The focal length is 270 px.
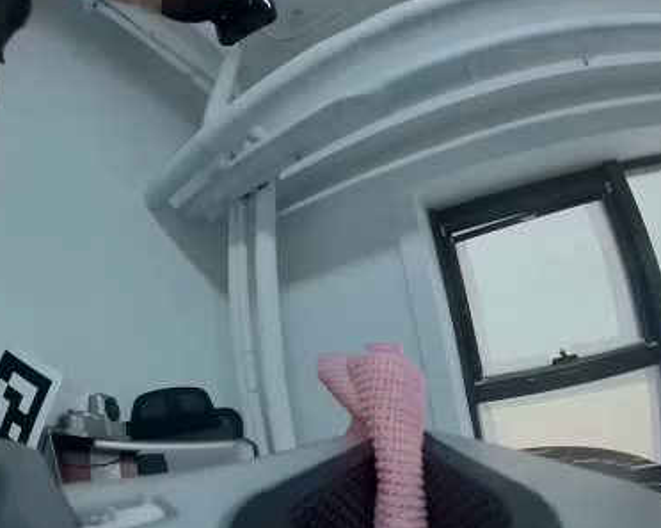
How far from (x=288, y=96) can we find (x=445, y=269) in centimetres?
93.9

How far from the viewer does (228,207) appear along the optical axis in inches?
54.65

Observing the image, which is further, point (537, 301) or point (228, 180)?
point (228, 180)

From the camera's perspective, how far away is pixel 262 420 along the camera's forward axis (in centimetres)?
97.3

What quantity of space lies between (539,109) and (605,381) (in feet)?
4.01

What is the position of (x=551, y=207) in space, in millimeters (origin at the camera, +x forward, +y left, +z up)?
(939, -980, 294)

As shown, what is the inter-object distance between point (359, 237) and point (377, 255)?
12.5 cm

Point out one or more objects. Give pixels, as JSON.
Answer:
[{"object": "pink knitted cloth", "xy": [388, 445]}]

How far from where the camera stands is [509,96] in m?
0.83

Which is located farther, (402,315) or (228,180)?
(228,180)

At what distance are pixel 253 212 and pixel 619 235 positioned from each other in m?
1.68

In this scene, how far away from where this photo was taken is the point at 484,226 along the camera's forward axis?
1.11 m

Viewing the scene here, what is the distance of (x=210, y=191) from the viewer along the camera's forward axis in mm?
1291

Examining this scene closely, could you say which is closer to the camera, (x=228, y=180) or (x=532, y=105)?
(x=532, y=105)

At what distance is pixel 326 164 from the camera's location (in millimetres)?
1245

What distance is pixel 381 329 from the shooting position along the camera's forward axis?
3.310 ft

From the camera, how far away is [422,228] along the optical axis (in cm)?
102.4

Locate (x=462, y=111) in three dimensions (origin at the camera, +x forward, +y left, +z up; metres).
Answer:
(0.933, -0.500, 0.645)
